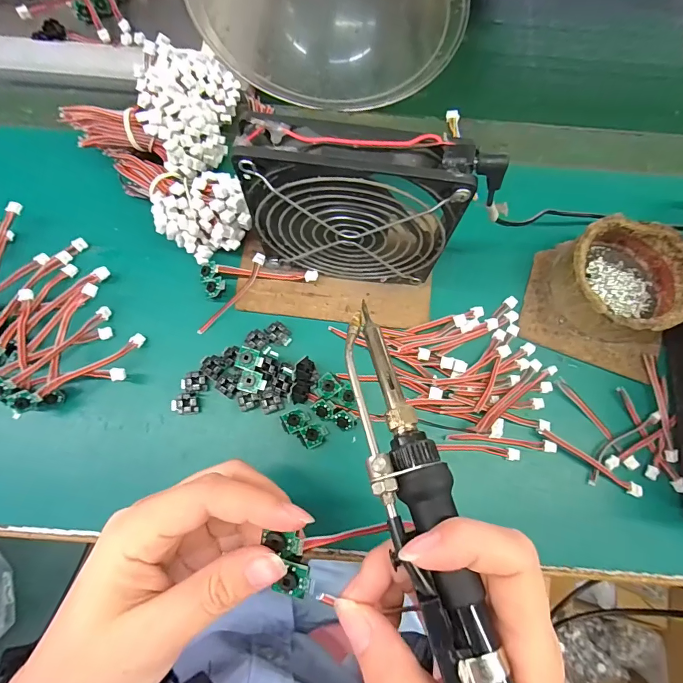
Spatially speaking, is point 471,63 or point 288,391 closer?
point 288,391

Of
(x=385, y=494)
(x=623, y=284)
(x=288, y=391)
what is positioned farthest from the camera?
(x=623, y=284)

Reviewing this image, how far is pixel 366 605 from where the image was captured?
145 mm

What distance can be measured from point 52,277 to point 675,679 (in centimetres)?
122.3

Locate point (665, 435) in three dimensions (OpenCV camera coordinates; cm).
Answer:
(22.4, 6.5, 27.3)

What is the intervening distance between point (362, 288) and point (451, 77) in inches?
8.64

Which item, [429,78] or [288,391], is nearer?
[288,391]

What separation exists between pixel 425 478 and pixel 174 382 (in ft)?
0.658

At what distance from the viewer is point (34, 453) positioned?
0.913ft

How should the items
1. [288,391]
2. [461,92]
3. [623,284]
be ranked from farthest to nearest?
[461,92] > [623,284] > [288,391]

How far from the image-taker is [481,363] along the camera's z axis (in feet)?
0.927

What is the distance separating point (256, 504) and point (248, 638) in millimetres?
201

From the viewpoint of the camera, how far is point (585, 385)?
0.944 feet

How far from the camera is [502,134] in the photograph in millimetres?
340

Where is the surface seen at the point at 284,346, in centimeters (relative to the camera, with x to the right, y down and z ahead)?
(-4.1, 0.3, 28.7)

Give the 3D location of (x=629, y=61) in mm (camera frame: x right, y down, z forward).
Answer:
(269, -261, 369)

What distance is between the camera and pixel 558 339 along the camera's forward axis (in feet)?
0.963

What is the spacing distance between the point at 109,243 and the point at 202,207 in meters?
0.095

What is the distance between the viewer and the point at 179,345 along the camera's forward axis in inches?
11.35

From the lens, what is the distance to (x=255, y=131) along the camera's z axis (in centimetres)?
19.2

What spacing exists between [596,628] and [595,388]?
0.893 m

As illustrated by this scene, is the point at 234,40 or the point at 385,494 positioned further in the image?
the point at 234,40

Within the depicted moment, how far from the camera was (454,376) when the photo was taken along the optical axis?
0.924 ft
